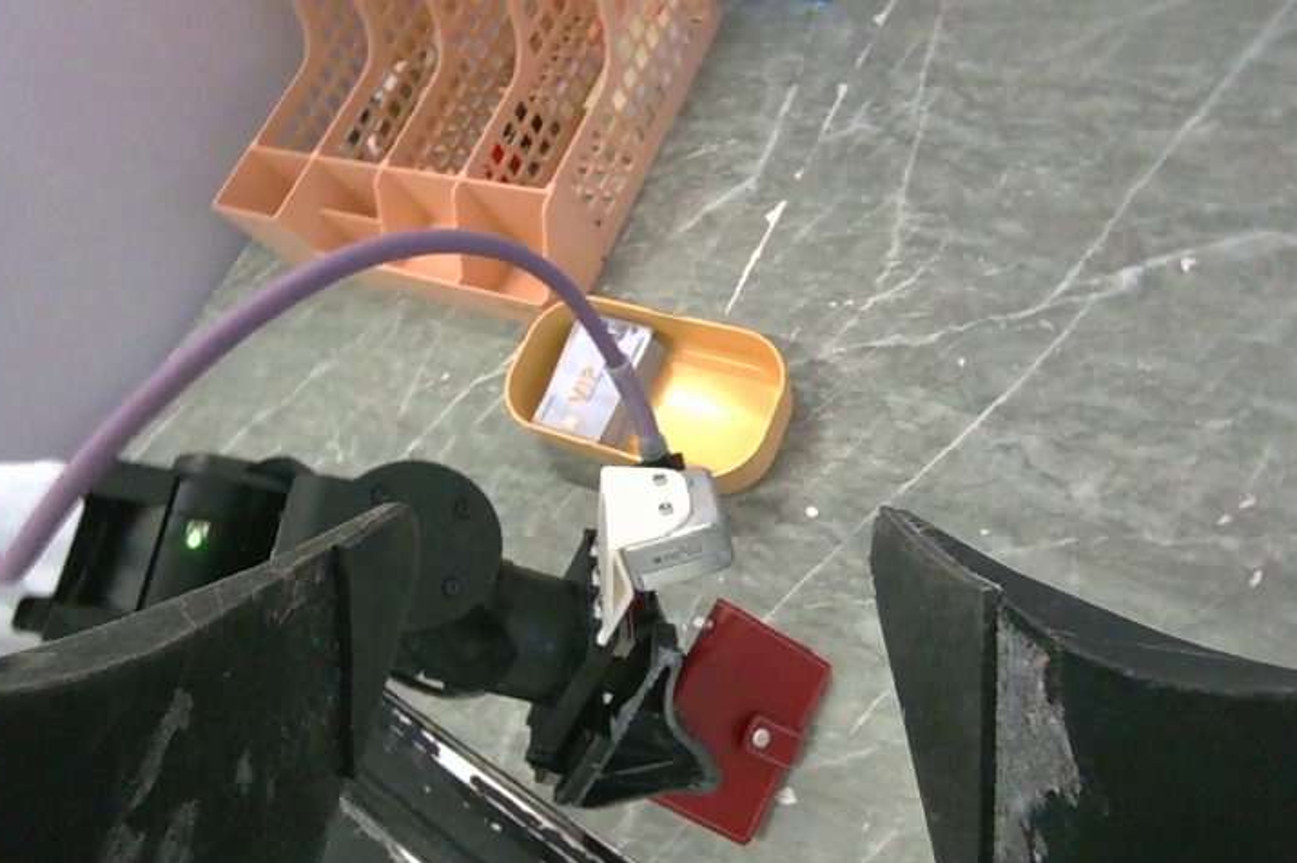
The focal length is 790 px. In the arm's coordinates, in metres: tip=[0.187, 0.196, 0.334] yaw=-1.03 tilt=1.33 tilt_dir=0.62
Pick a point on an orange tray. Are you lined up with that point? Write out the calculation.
Orange tray: at (719, 388)
Spot straight below the gripper: (850, 713)
Offset right in the image: about -0.066 m
Offset up in the image: about 0.208 m
Image right, in the arm's axes = (cos(yaw), sin(yaw)) = (cos(-1.03), sin(-1.03)) = (0.515, -0.857)
Image up, in the arm's axes = (-sin(yaw), cos(yaw)) = (0.857, 0.515)
Move = offset right * image right + offset up * image up = -0.066 * (0.515, -0.857) + 0.208 * (0.857, 0.515) = (0.144, 0.164) m
New position = tip + move = (0.187, 0.196) + (0.144, 0.164) = (0.331, 0.360) m
Distance to move = sqrt(0.144^2 + 0.164^2) = 0.218 m
Lined up (within 0.02 m)? 0.218 >= 0.02, so no
